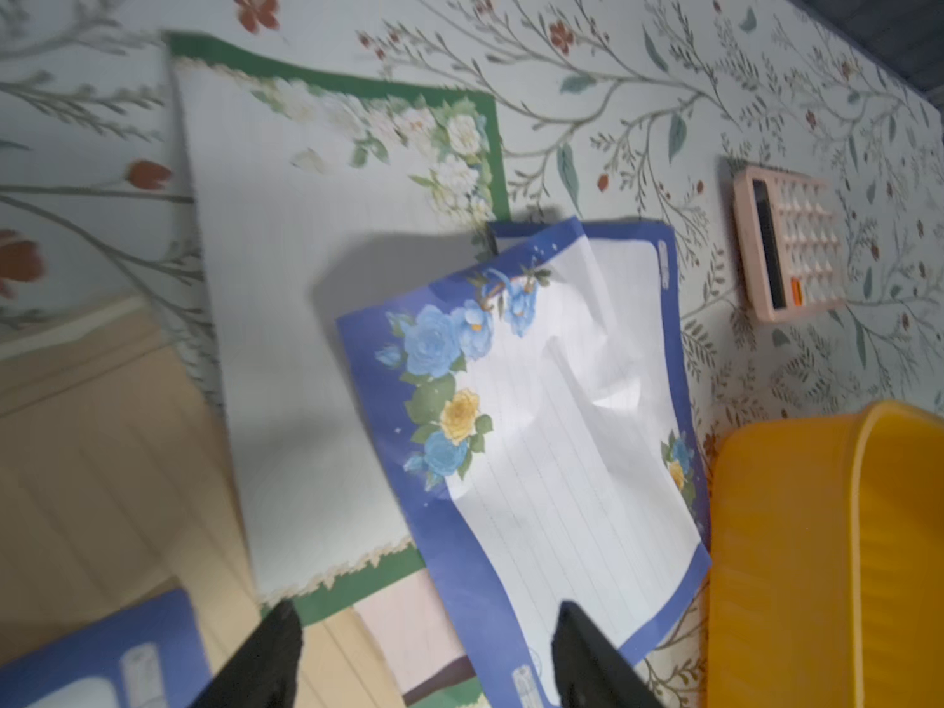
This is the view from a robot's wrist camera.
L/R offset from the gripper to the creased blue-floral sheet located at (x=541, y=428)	Right: 5 cm.
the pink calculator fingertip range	31 cm.
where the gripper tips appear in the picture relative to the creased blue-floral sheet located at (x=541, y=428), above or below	Below.
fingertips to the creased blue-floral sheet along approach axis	9 cm.
